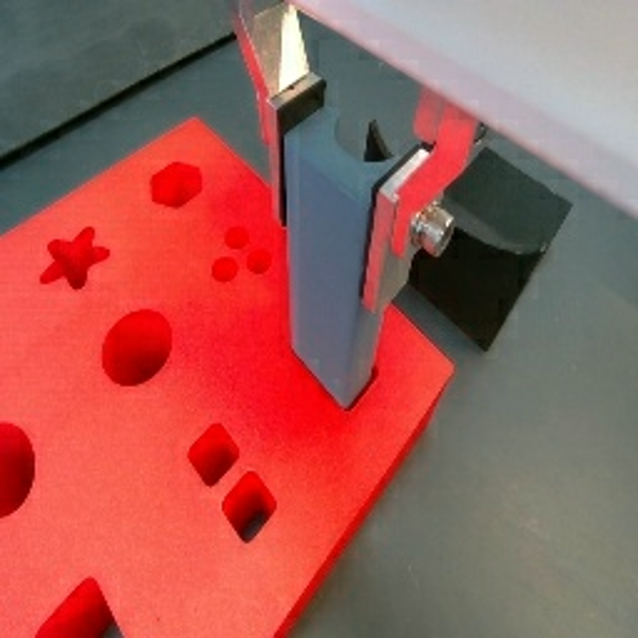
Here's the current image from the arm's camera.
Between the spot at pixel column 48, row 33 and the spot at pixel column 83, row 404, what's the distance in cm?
29
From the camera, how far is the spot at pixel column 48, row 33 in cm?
34
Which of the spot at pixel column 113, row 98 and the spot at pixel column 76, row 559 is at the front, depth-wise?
spot at pixel column 76, row 559
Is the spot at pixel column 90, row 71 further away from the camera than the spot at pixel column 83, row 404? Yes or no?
yes
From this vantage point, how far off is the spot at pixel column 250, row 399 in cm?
19
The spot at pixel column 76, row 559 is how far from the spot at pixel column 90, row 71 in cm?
34
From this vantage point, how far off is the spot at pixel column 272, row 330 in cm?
21
